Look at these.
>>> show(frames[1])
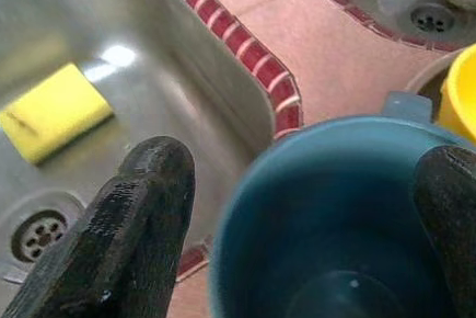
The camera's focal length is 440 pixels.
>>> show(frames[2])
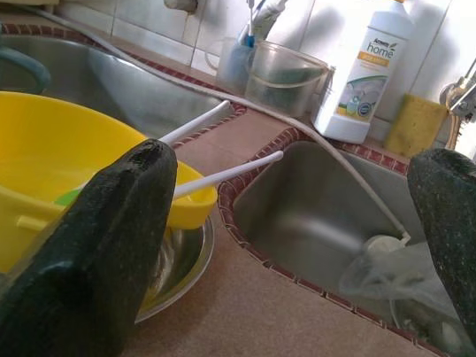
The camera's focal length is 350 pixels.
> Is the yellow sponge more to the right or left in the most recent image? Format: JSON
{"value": "right"}
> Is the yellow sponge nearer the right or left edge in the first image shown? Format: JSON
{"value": "left"}
